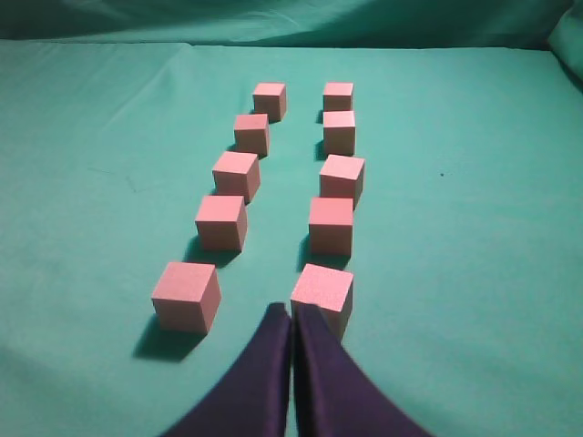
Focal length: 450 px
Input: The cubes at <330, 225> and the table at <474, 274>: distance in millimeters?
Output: 99
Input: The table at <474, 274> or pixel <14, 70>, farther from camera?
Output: pixel <14, 70>
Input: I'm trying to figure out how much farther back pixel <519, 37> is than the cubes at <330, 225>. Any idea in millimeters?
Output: 339
